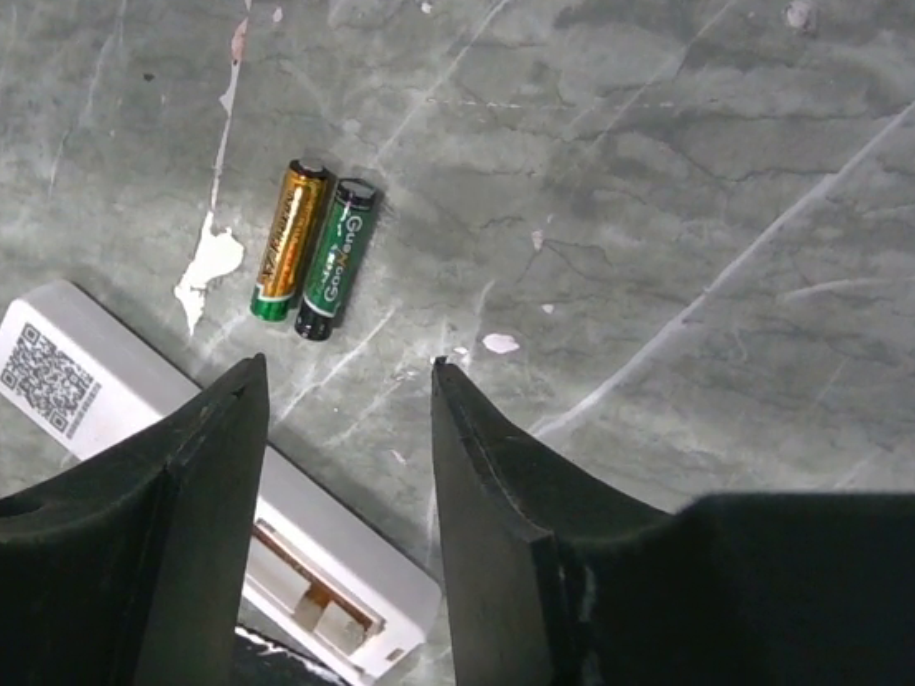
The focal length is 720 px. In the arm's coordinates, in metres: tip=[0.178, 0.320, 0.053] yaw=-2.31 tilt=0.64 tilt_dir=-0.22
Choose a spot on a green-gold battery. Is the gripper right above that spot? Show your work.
Green-gold battery: pixel (305, 177)
Going straight down, the gripper lands at: (407, 309)
Offset right in the image ≈ -0.023 m
Offset up in the image ≈ 0.034 m
Image right, in the arm's axes = (cos(yaw), sin(yaw)) = (cos(-2.31), sin(-2.31)) = (-0.674, -0.739)
Image up, in the arm's axes = (-sin(yaw), cos(yaw)) = (0.739, -0.674)
Move = offset right × image right + offset up × image up = -0.023 × (-0.674, -0.739) + 0.034 × (0.739, -0.674) = (0.041, -0.006) m
Goal = tip + move = (0.178, 0.320) + (0.041, -0.006) = (0.219, 0.314) m
Distance to move = √(0.041² + (-0.006)²) = 0.041 m
Lined up (within 0.02 m)? 0.041 ≥ 0.02, so no
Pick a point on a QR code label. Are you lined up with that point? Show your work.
QR code label: pixel (42, 372)
Going straight down, the gripper lands at: (407, 309)
Offset right in the image ≈ -0.102 m
Offset up in the image ≈ -0.024 m
Image right, in the arm's axes = (cos(yaw), sin(yaw)) = (cos(-2.31), sin(-2.31)) = (-0.674, -0.739)
Image up, in the arm's axes = (-sin(yaw), cos(yaw)) = (0.739, -0.674)
Move = offset right × image right + offset up × image up = -0.102 × (-0.674, -0.739) + (-0.024) × (0.739, -0.674) = (0.051, 0.092) m
Goal = tip + move = (0.178, 0.320) + (0.051, 0.092) = (0.229, 0.412) m
Distance to move = √(0.051² + 0.092²) = 0.105 m
Lined up (within 0.02 m)? 0.105 ≥ 0.02, so no
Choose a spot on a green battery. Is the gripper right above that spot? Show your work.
Green battery: pixel (348, 227)
Going straight down, the gripper lands at: (407, 309)
Offset right in the image ≈ -0.012 m
Offset up in the image ≈ 0.023 m
Image right, in the arm's axes = (cos(yaw), sin(yaw)) = (cos(-2.31), sin(-2.31)) = (-0.674, -0.739)
Image up, in the arm's axes = (-sin(yaw), cos(yaw)) = (0.739, -0.674)
Move = offset right × image right + offset up × image up = -0.012 × (-0.674, -0.739) + 0.023 × (0.739, -0.674) = (0.025, -0.007) m
Goal = tip + move = (0.178, 0.320) + (0.025, -0.007) = (0.203, 0.313) m
Distance to move = √(0.025² + (-0.007)²) = 0.026 m
Lined up (within 0.02 m)? 0.026 ≥ 0.02, so no
